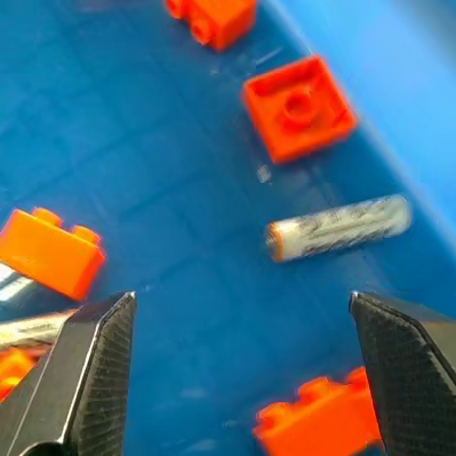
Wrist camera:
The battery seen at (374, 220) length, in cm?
4.8 cm.

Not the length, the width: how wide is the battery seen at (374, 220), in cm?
1.3 cm.

